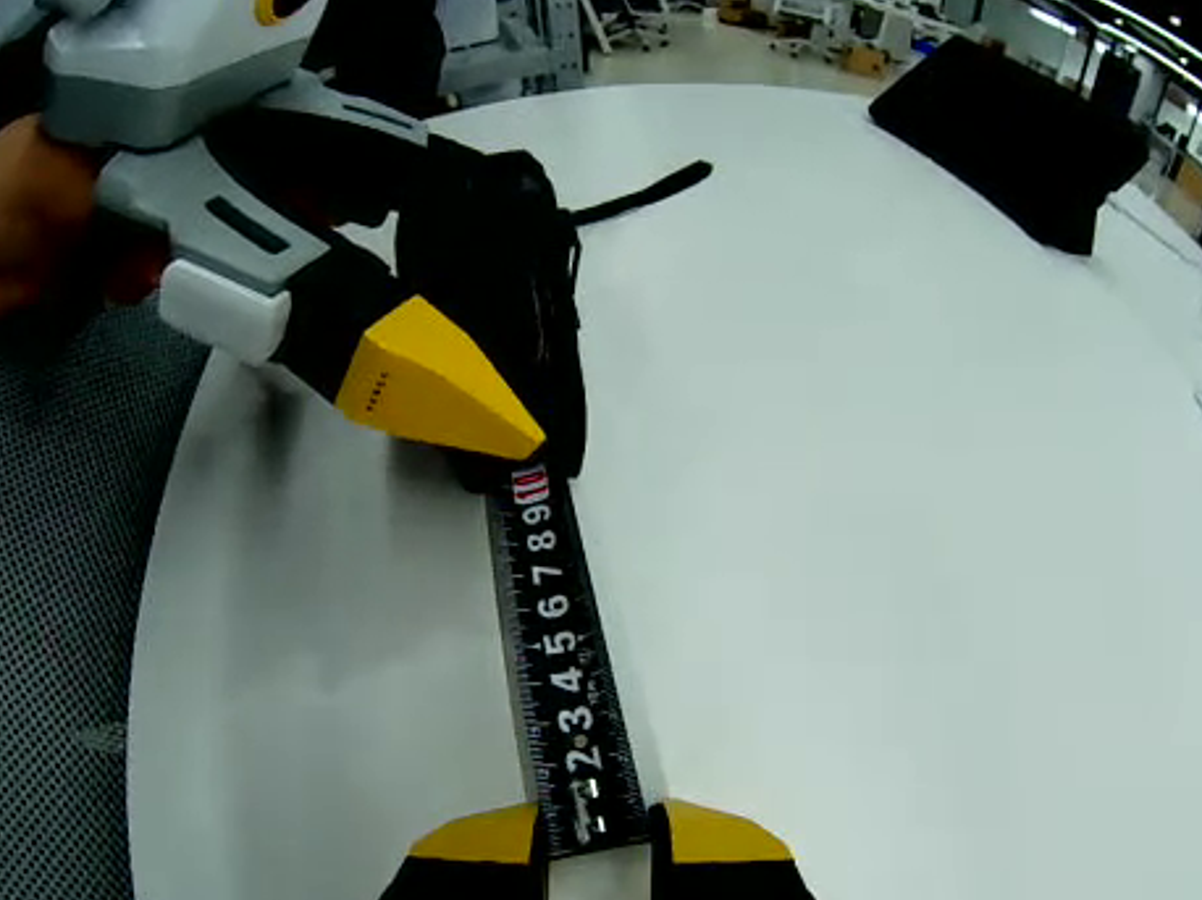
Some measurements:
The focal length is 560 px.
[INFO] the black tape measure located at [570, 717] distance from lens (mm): 113
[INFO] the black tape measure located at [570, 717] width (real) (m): 0.022
